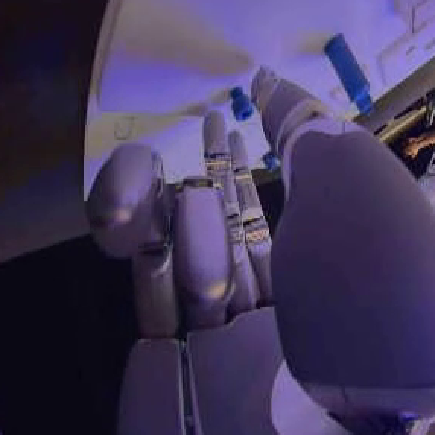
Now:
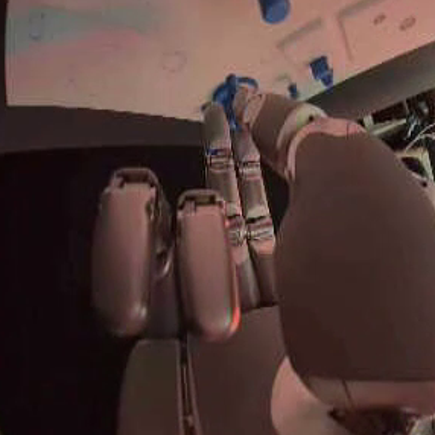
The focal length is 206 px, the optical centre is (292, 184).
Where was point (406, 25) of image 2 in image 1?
[431, 44]
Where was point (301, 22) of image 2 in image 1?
hidden
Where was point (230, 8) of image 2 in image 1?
[297, 77]
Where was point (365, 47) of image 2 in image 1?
[397, 72]
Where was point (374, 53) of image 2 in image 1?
[404, 73]
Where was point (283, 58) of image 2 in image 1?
[332, 101]
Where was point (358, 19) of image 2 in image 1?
[394, 55]
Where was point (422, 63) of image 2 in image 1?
out of view
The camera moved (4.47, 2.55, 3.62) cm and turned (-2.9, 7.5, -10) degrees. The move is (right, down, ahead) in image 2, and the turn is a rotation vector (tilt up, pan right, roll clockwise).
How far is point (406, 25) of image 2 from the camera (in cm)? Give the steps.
In image 1: (431, 44)
Lens distortion: too large to triangulate
Depth ≈ 20.6 cm
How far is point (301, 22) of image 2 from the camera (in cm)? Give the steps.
In image 1: hidden, so can't triangulate
Depth ≈ 17.4 cm
